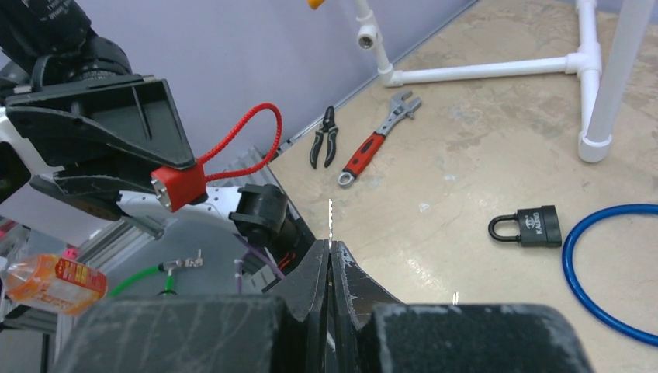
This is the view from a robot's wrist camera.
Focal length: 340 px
Suppose the image is mirrored across its horizontal midline. Is the black padlock then left or right of centre? Answer in JSON.
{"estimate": "right"}
Between the black padlock and the image centre, which has the larger pixel x-coordinate, the centre or the object? Answer in JSON.
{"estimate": "the object"}
